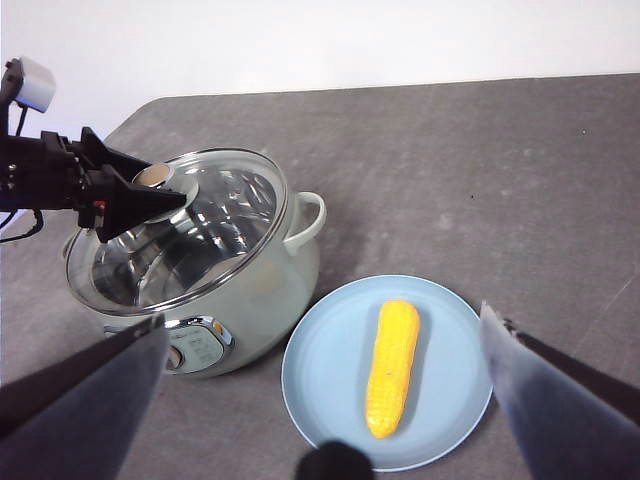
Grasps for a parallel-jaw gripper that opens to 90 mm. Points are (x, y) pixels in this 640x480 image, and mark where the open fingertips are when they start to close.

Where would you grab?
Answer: [[366, 369], [425, 376]]

